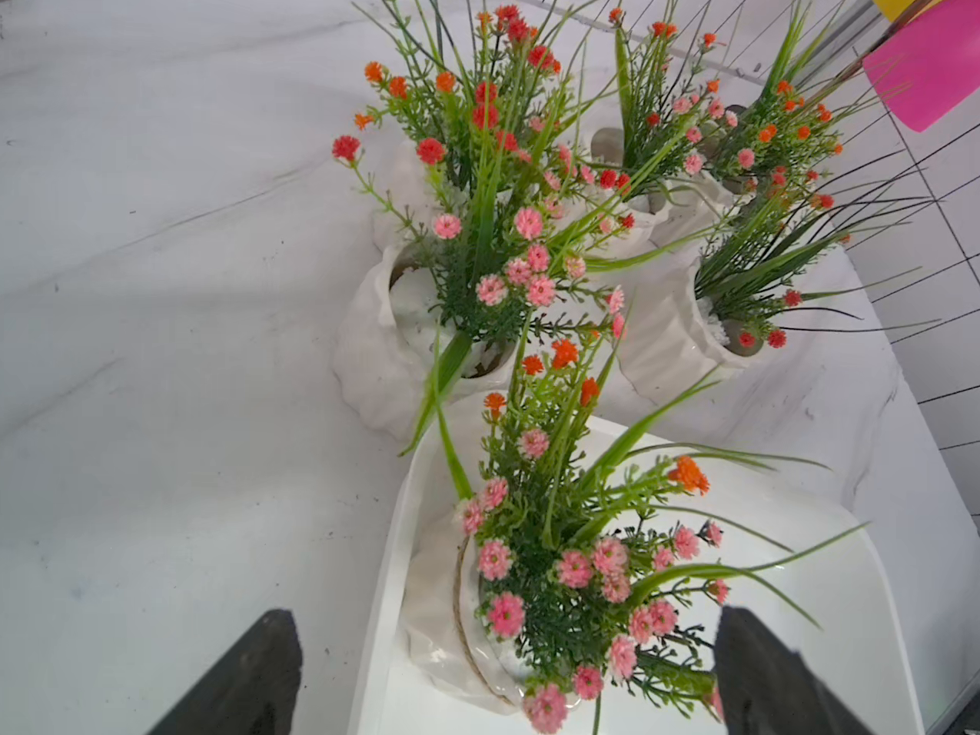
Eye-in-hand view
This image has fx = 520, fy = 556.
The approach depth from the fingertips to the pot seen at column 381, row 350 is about 15 centimeters.
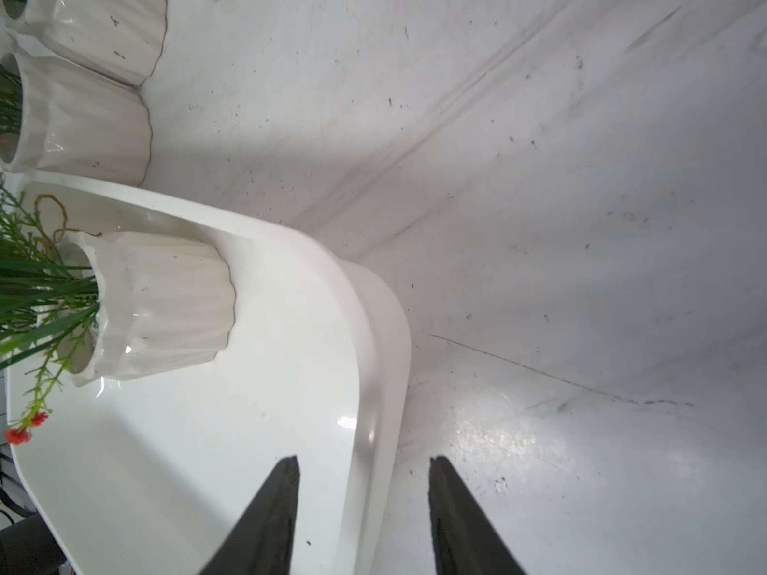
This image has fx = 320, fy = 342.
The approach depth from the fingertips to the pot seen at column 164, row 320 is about 10 centimeters.
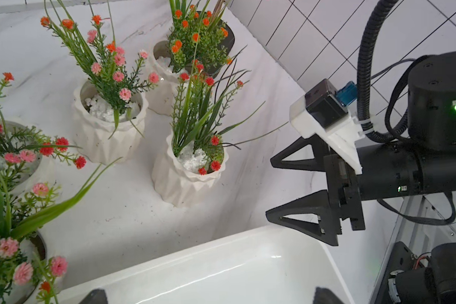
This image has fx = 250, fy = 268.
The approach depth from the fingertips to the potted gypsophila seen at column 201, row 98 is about 23 centimeters.
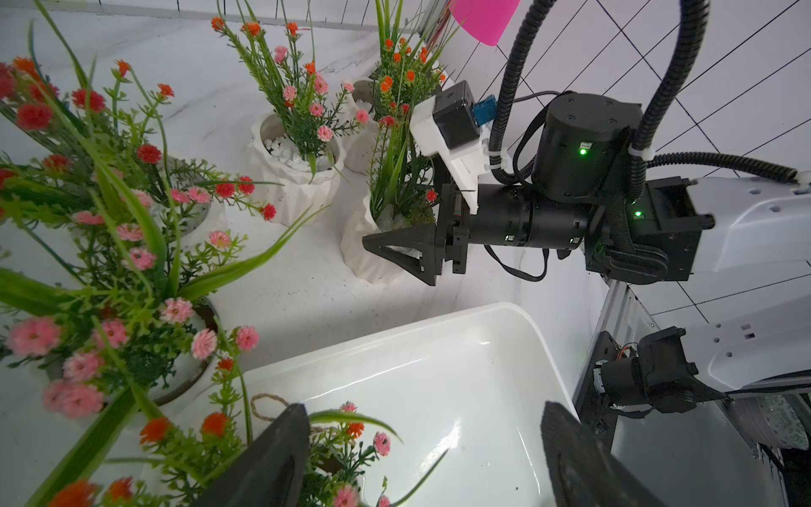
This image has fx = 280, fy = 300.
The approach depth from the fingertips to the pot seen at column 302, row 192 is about 20 centimeters.
